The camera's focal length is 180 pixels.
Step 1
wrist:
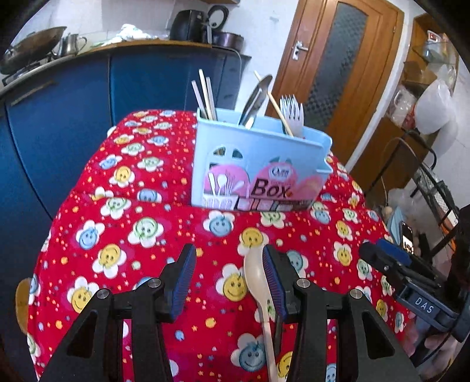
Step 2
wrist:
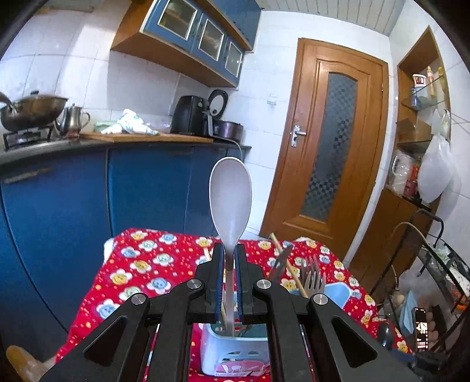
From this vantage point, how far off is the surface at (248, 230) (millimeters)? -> 1739
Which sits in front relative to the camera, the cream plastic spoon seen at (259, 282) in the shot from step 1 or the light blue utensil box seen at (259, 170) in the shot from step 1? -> cream plastic spoon
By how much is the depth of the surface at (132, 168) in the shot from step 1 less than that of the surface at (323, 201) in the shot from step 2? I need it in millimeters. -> 1128
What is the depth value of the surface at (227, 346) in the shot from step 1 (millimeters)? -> 122
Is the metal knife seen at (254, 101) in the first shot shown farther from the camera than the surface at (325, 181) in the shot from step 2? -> No.
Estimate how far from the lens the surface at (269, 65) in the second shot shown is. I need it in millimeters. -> 1261
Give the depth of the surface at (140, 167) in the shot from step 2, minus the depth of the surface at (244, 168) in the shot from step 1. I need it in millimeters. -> 411
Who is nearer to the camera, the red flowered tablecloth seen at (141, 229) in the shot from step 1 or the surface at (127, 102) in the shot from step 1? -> red flowered tablecloth seen at (141, 229) in the shot from step 1
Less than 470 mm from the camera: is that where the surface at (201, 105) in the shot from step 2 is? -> No.
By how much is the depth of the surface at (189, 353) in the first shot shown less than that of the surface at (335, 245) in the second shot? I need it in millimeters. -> 1287
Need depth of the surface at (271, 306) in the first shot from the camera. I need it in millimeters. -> 155
